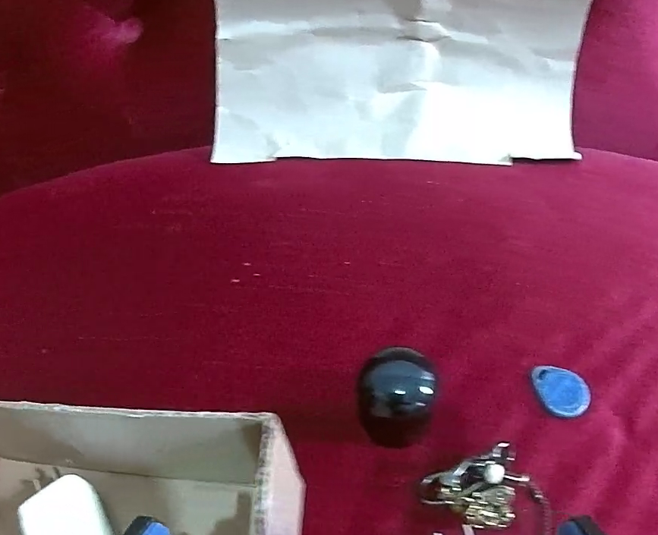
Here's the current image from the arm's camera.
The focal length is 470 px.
Q: depth from camera for the surface at (105, 273)
Use centimetres. Reply in plain English.
A: Maybe 34.0 centimetres.
Q: Estimate the distance from the camera to the surface at (467, 74). Use centimetres. Reply in plain English.
A: Somewhere near 35.3 centimetres.
Q: please estimate depth for the surface at (455, 401)
Use centimetres. Reply in plain English.
A: Estimated at 22.7 centimetres.
Q: am i right that the surface at (81, 46) is further from camera than the surface at (553, 401)
Return a boolean.
A: True
Q: From this vantage point, how far off is the surface at (83, 484), in centimetres? Reply in plain English.
A: Depth: 18.2 centimetres.
